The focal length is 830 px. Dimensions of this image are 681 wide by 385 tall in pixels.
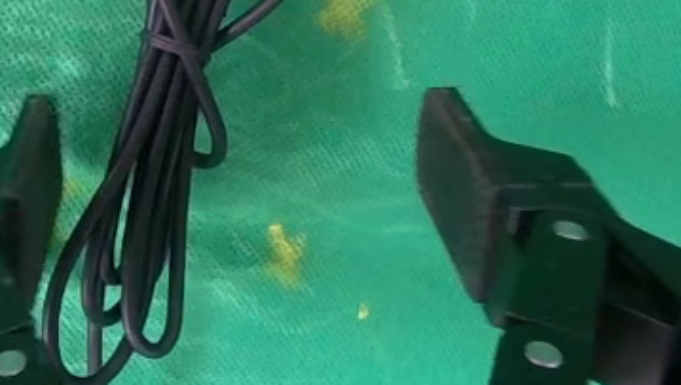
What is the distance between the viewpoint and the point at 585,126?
212mm

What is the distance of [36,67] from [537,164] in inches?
3.72

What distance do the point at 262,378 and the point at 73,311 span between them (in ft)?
0.161

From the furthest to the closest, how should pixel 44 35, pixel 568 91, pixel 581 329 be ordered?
pixel 568 91 → pixel 44 35 → pixel 581 329

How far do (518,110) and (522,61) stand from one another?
0.46 inches

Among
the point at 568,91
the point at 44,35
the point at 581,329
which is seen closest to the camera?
the point at 581,329

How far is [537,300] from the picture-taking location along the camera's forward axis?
10.7 cm

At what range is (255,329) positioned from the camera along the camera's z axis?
195mm

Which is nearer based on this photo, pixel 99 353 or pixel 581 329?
pixel 581 329

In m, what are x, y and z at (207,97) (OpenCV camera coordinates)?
(-0.026, -0.019, 0.160)

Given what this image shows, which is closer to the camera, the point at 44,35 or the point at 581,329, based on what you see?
the point at 581,329

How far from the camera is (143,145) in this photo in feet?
0.531

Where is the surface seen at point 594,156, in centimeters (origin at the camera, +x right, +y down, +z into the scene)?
(6.0, -1.0, 21.5)

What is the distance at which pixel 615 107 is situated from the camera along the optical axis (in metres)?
0.213

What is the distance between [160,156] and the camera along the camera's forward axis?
0.162m

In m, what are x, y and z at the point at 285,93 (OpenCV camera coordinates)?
(-0.012, -0.021, 0.179)

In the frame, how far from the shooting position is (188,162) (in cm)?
16.7

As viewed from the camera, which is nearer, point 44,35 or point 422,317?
point 44,35

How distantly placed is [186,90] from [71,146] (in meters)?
0.028

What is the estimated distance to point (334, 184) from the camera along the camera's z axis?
0.191 metres

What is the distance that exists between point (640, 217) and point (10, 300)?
0.569 ft

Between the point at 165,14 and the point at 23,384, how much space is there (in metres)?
0.086

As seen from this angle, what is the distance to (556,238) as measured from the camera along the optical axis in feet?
0.394
